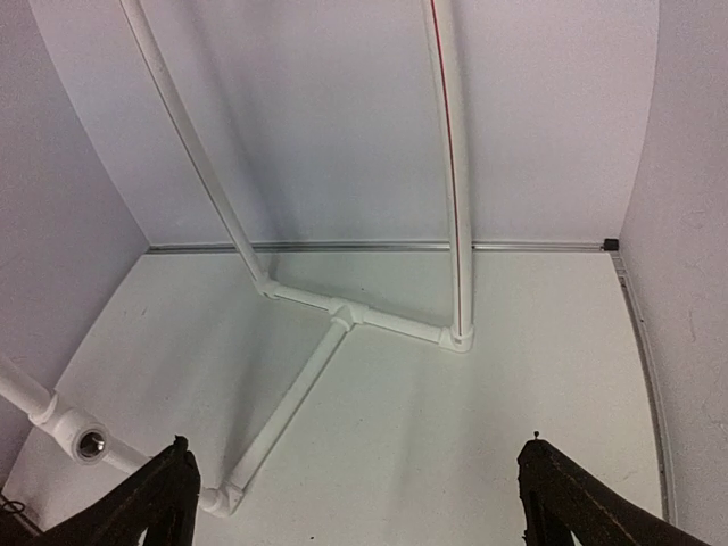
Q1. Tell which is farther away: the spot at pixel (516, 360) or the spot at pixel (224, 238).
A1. The spot at pixel (224, 238)

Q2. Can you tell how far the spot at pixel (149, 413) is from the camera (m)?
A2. Roughly 0.582 m

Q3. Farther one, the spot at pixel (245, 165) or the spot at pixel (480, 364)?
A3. The spot at pixel (245, 165)

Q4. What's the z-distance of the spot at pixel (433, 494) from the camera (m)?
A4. Roughly 0.427 m

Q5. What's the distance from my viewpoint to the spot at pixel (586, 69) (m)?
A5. Roughly 0.457 m

